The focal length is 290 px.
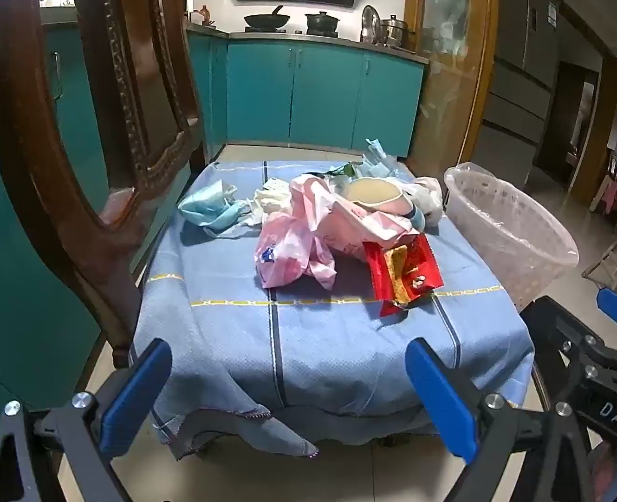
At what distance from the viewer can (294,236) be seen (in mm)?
248

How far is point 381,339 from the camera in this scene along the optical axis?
235 mm

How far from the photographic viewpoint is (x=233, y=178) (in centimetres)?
45.6

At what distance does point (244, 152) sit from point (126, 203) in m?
1.671

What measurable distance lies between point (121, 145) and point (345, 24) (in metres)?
2.235

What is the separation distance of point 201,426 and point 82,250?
19.5cm

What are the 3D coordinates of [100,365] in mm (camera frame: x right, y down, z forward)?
(-554, 306, 572)

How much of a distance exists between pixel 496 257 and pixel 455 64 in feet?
4.874

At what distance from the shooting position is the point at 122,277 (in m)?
0.178

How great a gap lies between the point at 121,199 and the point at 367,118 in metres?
1.858

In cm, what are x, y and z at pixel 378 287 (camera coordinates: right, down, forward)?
(6.1, 3.1, 24.1)

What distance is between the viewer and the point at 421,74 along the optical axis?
5.046 feet

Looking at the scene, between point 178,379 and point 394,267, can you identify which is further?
point 394,267

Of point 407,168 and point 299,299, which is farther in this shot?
point 407,168

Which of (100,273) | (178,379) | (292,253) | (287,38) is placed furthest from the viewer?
(287,38)

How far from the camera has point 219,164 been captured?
1.650 ft

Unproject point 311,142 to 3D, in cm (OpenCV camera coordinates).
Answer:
(3.0, -74.1, 186.0)

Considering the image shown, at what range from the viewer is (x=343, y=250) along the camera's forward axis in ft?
0.857

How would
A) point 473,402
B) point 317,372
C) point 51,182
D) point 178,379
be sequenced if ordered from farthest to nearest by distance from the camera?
1. point 317,372
2. point 178,379
3. point 51,182
4. point 473,402

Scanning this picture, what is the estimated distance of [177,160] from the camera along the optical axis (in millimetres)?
322

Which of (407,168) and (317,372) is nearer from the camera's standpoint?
(317,372)

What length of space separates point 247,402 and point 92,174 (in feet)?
2.079

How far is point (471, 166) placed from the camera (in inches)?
19.13
